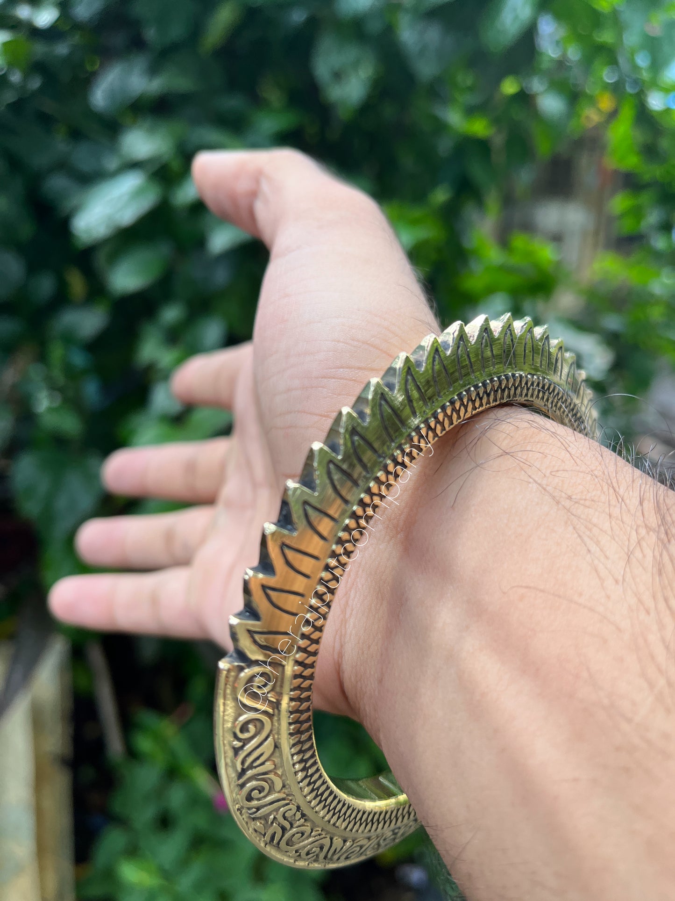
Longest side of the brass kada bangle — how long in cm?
8.3 cm
